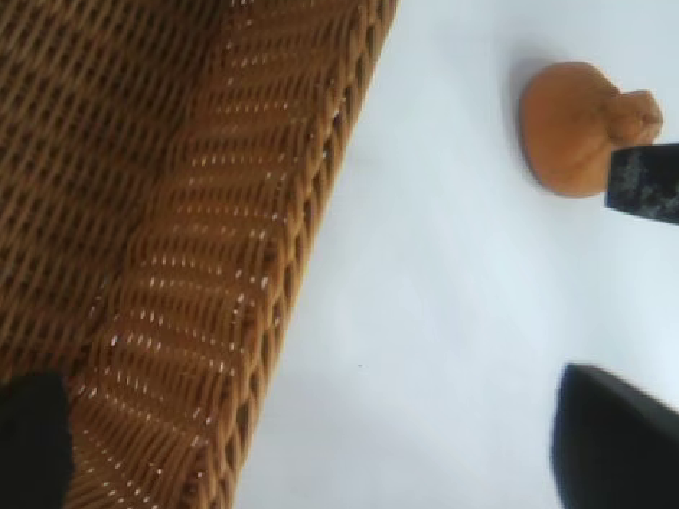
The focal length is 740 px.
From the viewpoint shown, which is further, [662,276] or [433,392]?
[662,276]

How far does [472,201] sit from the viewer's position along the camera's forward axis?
432 mm

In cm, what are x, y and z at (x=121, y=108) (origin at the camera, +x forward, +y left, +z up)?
(29.2, 8.6, 5.7)

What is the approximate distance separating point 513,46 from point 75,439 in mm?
396

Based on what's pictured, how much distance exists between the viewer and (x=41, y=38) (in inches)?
10.79

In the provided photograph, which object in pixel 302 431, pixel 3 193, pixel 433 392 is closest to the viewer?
pixel 3 193

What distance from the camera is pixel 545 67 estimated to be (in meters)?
0.467

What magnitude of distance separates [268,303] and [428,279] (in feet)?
0.621

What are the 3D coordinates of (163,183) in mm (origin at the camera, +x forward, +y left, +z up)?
(298, 71, 28)

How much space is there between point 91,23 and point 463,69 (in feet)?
0.710

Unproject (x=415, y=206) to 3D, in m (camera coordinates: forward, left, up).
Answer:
(0.405, -0.041, 0.026)

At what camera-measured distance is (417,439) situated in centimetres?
40.9

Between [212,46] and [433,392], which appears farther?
[433,392]

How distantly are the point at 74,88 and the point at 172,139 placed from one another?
0.139 feet

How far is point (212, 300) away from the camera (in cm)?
25.5

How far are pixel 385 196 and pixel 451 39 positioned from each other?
10.1 cm

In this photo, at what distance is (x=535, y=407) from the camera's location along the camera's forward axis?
0.471 metres

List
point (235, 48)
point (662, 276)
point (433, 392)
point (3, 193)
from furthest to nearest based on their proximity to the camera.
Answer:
1. point (662, 276)
2. point (433, 392)
3. point (235, 48)
4. point (3, 193)

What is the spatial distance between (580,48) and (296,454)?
0.318 meters

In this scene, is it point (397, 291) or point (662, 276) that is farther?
point (662, 276)

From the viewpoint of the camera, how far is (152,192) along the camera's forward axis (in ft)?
0.978

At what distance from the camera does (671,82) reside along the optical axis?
1.840 ft

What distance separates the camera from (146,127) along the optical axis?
298 millimetres
